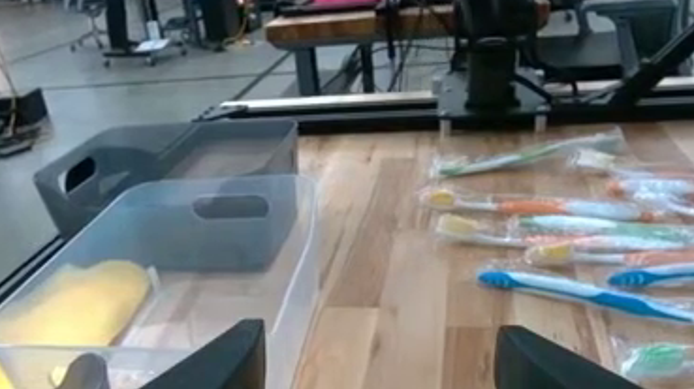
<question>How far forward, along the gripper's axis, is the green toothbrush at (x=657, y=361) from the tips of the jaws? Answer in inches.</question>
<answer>7.3</answer>
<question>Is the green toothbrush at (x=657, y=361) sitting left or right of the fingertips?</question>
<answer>right</answer>
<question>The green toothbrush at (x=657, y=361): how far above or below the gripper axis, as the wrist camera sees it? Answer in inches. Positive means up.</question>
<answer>-4.2</answer>
